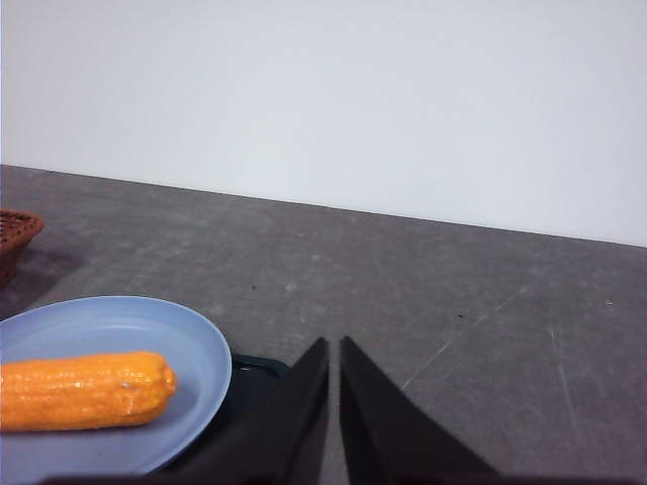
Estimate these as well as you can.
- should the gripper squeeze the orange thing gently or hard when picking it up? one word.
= gently
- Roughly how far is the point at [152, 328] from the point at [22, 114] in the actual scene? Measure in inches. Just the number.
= 22.8
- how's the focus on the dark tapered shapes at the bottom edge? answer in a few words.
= blurry and out of focus
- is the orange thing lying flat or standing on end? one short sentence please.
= it's lying flat on its side.
